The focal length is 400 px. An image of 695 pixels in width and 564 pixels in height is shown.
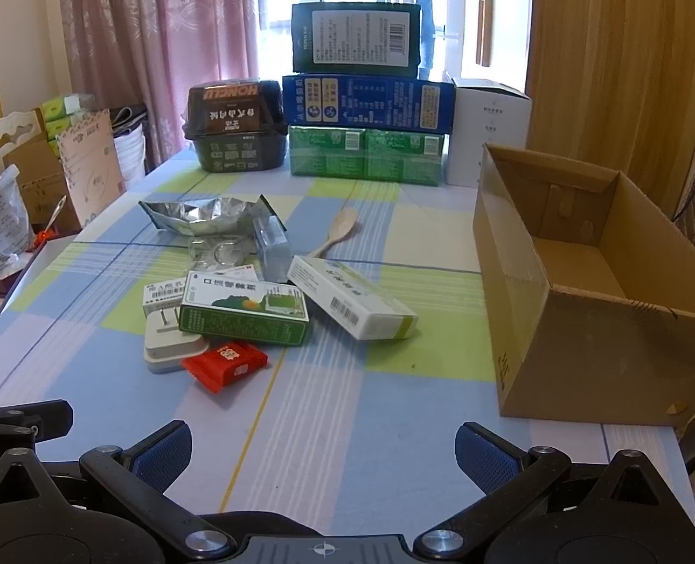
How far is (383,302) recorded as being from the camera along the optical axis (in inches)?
14.93

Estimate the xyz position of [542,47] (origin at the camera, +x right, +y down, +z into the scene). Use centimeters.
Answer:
(40.2, -49.0, 66.2)

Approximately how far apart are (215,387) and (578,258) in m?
0.485

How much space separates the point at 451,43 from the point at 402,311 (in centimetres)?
181.8

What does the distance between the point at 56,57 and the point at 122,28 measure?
46.0 centimetres

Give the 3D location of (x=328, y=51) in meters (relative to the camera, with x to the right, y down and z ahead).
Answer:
(-0.024, -0.375, 0.581)

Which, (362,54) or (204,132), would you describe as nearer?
(362,54)

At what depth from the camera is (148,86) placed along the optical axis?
146.8 cm

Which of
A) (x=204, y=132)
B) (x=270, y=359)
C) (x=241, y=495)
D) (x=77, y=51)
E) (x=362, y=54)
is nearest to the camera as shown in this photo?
(x=241, y=495)

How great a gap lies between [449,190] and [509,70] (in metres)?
0.389

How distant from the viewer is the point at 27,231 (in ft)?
3.218

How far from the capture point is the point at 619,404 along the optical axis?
273mm

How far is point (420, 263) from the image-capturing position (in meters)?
0.483

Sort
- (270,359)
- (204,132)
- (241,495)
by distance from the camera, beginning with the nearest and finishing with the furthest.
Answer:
(241,495)
(270,359)
(204,132)

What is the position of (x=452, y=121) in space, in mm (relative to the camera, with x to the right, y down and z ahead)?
(172, -263, 609)

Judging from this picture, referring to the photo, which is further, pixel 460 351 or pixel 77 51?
pixel 77 51

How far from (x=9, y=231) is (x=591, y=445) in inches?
56.46

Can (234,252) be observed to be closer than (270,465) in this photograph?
No

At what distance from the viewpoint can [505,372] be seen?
0.308 metres

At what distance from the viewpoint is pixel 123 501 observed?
59 mm

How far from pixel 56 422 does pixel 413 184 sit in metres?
0.618

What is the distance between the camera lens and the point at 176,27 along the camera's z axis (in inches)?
52.39

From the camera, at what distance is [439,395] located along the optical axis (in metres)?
0.321
